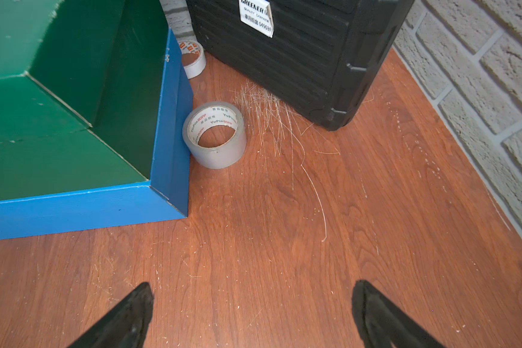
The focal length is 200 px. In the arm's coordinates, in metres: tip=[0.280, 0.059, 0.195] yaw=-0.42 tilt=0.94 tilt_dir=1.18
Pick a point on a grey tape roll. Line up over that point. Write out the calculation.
Grey tape roll: at (214, 134)
Going straight down, the gripper lands at: (263, 293)
Error right in the image ≈ -0.086 m
Error up in the image ≈ 0.235 m
Image right, in the arm's axes = (cos(yaw), sin(yaw)) = (cos(-0.42), sin(-0.42)) = (0.913, -0.408)
Image up, in the arm's axes = (-sin(yaw), cos(yaw)) = (0.408, 0.913)
Move = error right × image right + error up × image up = -0.086 × (0.913, -0.408) + 0.235 × (0.408, 0.913) = (0.017, 0.250) m
New position = tip + move = (0.280, 0.059) + (0.017, 0.250) = (0.297, 0.309) m
Length of the move = √(0.017² + 0.250²) = 0.251 m
Already lined up (within 0.02 m)? 0.251 ≥ 0.02, so no
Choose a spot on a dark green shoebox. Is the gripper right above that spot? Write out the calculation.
Dark green shoebox: at (22, 110)
Going straight down, the gripper lands at: (263, 293)
Error right in the image ≈ -0.129 m
Error up in the image ≈ 0.083 m
Image right, in the arm's axes = (cos(yaw), sin(yaw)) = (cos(-0.42), sin(-0.42)) = (0.913, -0.408)
Image up, in the arm's axes = (-sin(yaw), cos(yaw)) = (0.408, 0.913)
Move = error right × image right + error up × image up = -0.129 × (0.913, -0.408) + 0.083 × (0.408, 0.913) = (-0.084, 0.128) m
New position = tip + move = (0.280, 0.059) + (-0.084, 0.128) = (0.196, 0.187) m
Length of the move = √((-0.084)² + 0.128²) = 0.153 m
Lined up (within 0.02 m)? 0.153 ≥ 0.02, so no
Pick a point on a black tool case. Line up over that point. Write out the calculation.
Black tool case: at (288, 56)
Going straight down, the gripper lands at: (263, 293)
Error right in the image ≈ 0.039 m
Error up in the image ≈ 0.281 m
Image right, in the arm's axes = (cos(yaw), sin(yaw)) = (cos(-0.42), sin(-0.42)) = (0.913, -0.408)
Image up, in the arm's axes = (-sin(yaw), cos(yaw)) = (0.408, 0.913)
Move = error right × image right + error up × image up = 0.039 × (0.913, -0.408) + 0.281 × (0.408, 0.913) = (0.150, 0.241) m
New position = tip + move = (0.280, 0.059) + (0.150, 0.241) = (0.430, 0.300) m
Length of the move = √(0.150² + 0.241²) = 0.284 m
Already lined up (within 0.02 m)? 0.284 ≥ 0.02, so no
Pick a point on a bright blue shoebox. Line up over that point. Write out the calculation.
Bright blue shoebox: at (68, 209)
Going straight down, the gripper lands at: (263, 293)
Error right in the image ≈ -0.227 m
Error up in the image ≈ 0.078 m
Image right, in the arm's axes = (cos(yaw), sin(yaw)) = (cos(-0.42), sin(-0.42)) = (0.913, -0.408)
Image up, in the arm's axes = (-sin(yaw), cos(yaw)) = (0.408, 0.913)
Move = error right × image right + error up × image up = -0.227 × (0.913, -0.408) + 0.078 × (0.408, 0.913) = (-0.175, 0.164) m
New position = tip + move = (0.280, 0.059) + (-0.175, 0.164) = (0.105, 0.223) m
Length of the move = √((-0.175)² + 0.164²) = 0.240 m
Already lined up (within 0.02 m)? 0.240 ≥ 0.02, so no
